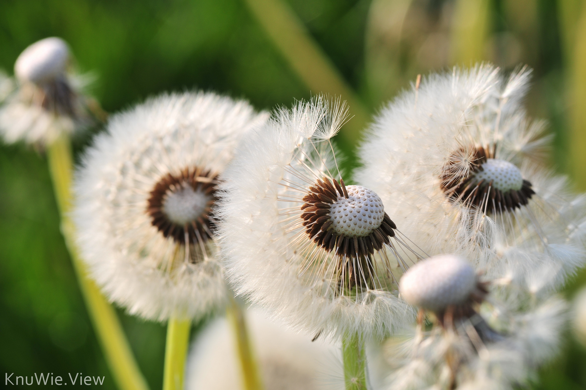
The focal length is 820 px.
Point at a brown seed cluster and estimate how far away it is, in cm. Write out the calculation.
Position in the image: (343, 243)
Edges: (310, 187), (371, 281)
Span in pixels = sqrt((371 - 310)^2 + (281 - 187)^2) = 112 px
Real span: about 2.1 cm
Distance = focal length * real span / span in pixels = 820 * 2.1 / 112 = 15.4 cm
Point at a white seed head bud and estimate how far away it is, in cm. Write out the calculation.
Position in the image: (438, 282)
Edges: (399, 290), (475, 274)
Span in pixels = sqrt((475 - 399)^2 + (290 - 274)^2) = 78 px
Real span: about 1.2 cm
Distance = focal length * real span / span in pixels = 820 * 1.2 / 78 = 12.6 cm
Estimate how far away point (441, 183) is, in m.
0.16
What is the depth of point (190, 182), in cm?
17.5
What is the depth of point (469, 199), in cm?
16.2
